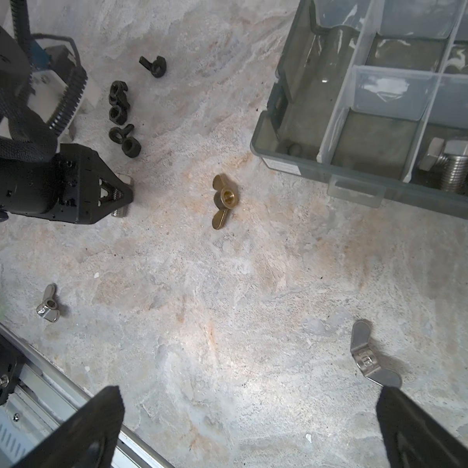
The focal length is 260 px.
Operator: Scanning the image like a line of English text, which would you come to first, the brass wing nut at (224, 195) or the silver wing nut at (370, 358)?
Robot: the brass wing nut
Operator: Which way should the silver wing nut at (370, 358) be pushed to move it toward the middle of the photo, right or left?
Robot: left
